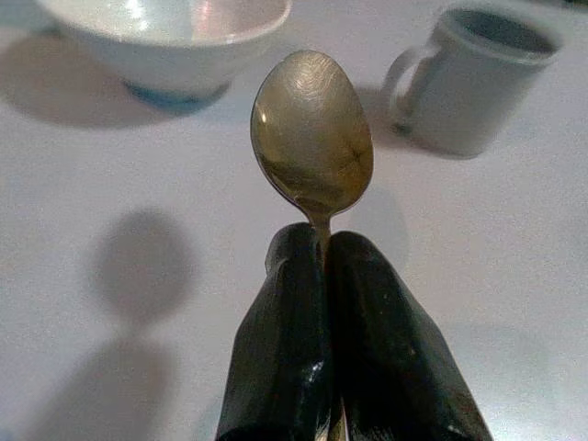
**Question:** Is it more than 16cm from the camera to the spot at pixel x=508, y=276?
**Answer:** Yes

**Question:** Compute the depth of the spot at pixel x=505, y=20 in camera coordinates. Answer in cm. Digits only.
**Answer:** 25.7

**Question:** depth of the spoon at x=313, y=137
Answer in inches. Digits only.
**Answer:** 4.6

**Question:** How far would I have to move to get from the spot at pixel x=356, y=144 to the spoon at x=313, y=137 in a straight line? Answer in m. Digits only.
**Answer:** 0.015

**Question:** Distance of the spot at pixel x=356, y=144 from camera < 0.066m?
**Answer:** No

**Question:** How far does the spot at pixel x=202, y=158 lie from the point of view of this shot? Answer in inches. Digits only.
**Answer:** 9.1

